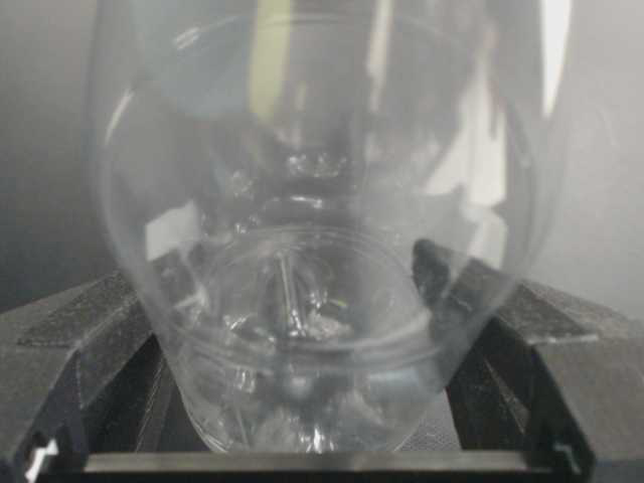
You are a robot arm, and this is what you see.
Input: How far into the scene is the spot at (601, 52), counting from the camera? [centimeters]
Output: I'd say 23.1 centimeters.
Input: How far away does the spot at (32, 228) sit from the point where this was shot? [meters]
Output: The camera is 0.196 meters from the spot at (32, 228).
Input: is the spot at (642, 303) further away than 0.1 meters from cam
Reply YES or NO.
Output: YES
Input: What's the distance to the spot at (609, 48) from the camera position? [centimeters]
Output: The camera is 23.0 centimeters from the spot at (609, 48).
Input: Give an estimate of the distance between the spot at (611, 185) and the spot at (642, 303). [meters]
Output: That's roughly 0.042 meters.
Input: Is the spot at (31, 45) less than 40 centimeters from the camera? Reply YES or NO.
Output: YES
